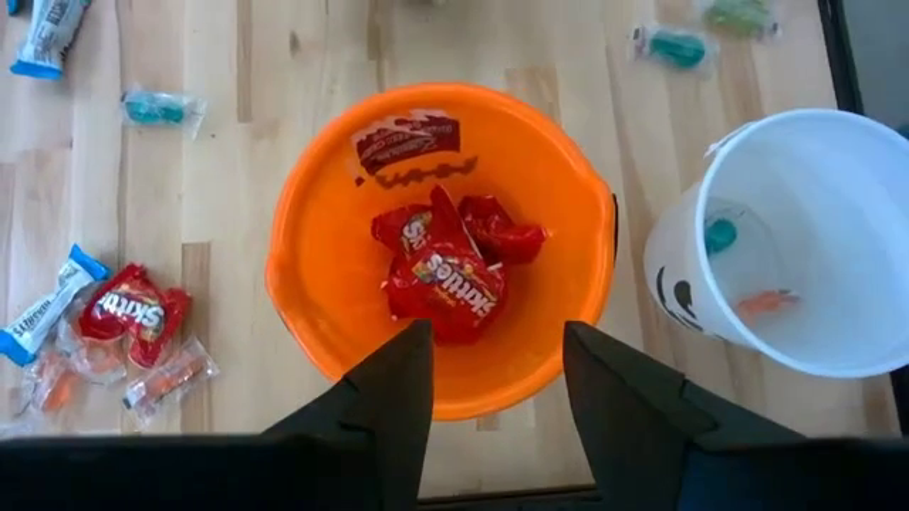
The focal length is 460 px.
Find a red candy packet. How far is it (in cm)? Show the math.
Pixel: (139, 311)
Edges: (96, 291), (173, 334)
Size in pixels = sqrt((173 - 96)^2 + (334 - 291)^2) = 88 px
True size: about 6.6 cm
Distance = focal length * true size / size in pixels = 460 * 6.6 / 88 = 34.5 cm
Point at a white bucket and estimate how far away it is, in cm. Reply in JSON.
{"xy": [806, 178], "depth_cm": 30.1}
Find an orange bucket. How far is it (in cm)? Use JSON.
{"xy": [513, 158], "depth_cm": 26.8}
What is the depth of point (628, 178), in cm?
36.7
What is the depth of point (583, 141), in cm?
37.0
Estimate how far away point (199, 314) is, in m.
0.35
